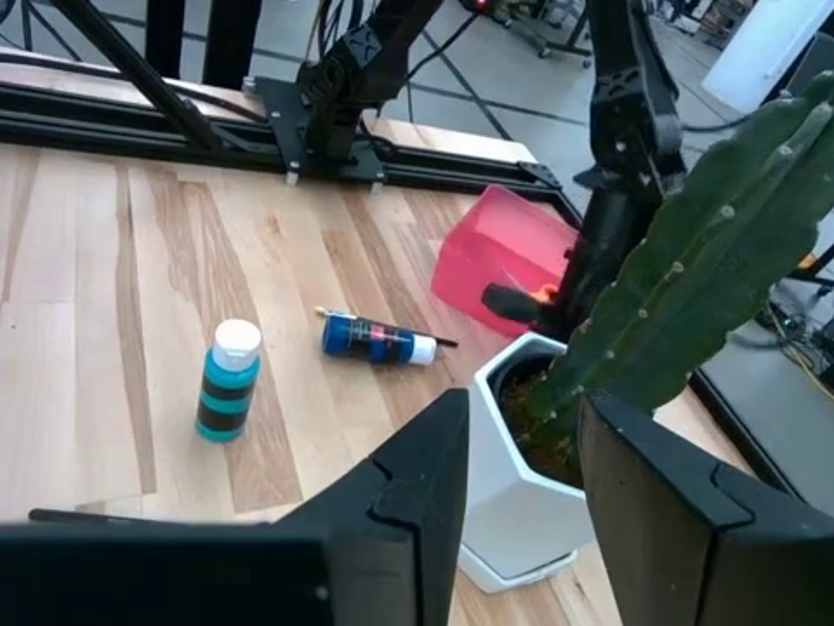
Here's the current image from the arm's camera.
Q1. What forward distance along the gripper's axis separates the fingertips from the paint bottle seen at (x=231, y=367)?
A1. Still 9.1 inches.

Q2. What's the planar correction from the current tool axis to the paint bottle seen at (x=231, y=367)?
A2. You'd move 6.5 inches to the left and 4.0 inches down.

